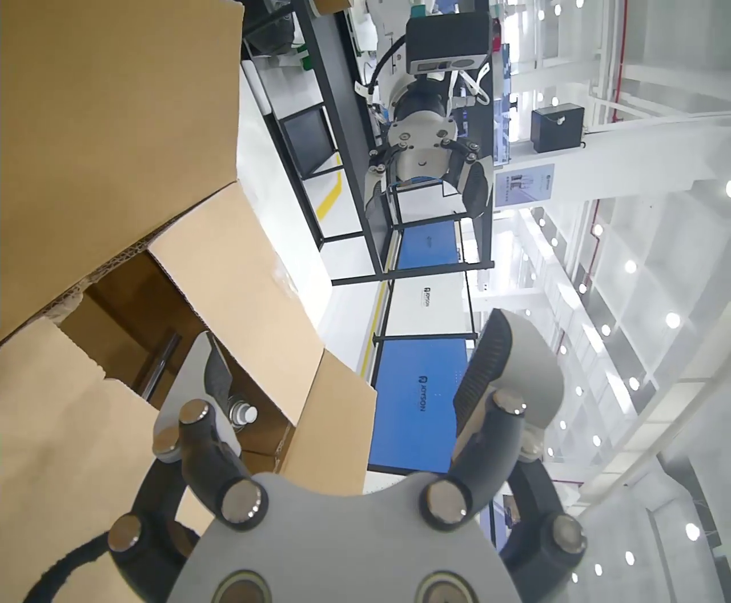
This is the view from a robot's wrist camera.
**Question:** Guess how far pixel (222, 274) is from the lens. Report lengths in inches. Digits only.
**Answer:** 8.8

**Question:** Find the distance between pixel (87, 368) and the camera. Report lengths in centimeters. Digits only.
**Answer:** 14.0

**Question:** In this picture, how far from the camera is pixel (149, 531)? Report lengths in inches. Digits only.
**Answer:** 2.6

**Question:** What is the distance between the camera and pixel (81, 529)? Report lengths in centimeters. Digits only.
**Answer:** 13.0

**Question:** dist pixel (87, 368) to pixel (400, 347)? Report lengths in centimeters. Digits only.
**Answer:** 301.0

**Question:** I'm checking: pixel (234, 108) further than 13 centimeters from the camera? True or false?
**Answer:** True.

